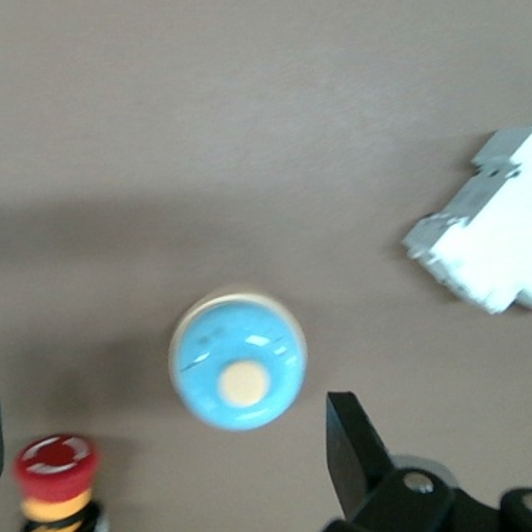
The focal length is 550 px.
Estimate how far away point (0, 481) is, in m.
0.278
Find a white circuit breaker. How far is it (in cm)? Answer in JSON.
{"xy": [517, 223], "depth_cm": 23.7}
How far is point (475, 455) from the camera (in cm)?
27.8
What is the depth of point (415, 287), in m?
0.274
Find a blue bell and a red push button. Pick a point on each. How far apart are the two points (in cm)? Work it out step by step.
Blue bell: pixel (237, 362), depth ≈ 23.5 cm
Red push button: pixel (56, 465), depth ≈ 25.3 cm
Offset in the image plane ≈ 9.8 cm
Depth offset = 25.3 − 23.5 = 1.8 cm
Distance = √(offset in the image plane² + depth offset²) = √(9.8² + 1.8²) = 10.0 cm
